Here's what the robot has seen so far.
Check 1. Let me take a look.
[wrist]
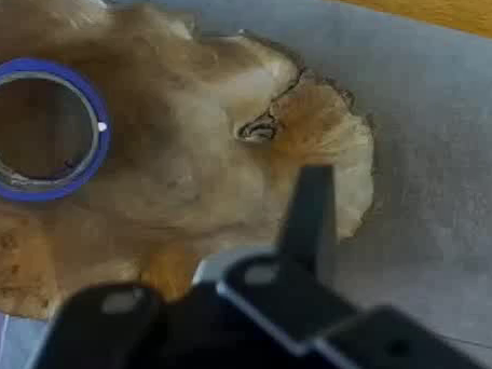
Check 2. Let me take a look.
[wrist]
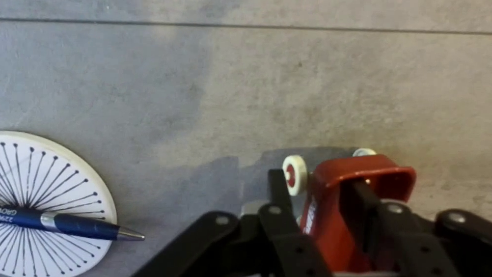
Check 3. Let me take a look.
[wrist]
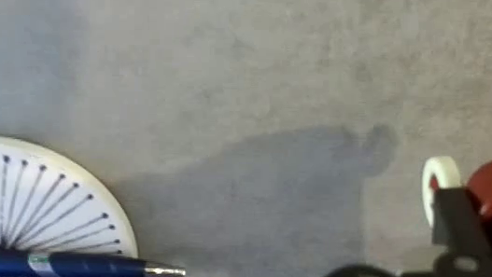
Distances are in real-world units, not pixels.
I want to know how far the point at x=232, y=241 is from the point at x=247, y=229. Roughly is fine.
9 millimeters.
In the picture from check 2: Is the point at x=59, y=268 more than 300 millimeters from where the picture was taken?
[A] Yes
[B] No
[B]
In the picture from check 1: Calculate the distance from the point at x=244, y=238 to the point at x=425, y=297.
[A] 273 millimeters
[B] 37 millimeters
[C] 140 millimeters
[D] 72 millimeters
[C]
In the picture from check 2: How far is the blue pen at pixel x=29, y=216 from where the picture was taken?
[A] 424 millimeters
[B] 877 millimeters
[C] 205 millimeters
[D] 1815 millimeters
[C]
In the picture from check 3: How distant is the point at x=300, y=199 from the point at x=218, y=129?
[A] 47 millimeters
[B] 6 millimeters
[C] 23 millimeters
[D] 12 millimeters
[A]
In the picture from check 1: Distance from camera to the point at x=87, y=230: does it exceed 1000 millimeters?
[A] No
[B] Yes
[A]
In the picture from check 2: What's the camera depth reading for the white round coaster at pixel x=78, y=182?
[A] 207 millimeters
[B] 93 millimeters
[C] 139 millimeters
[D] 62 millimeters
[A]
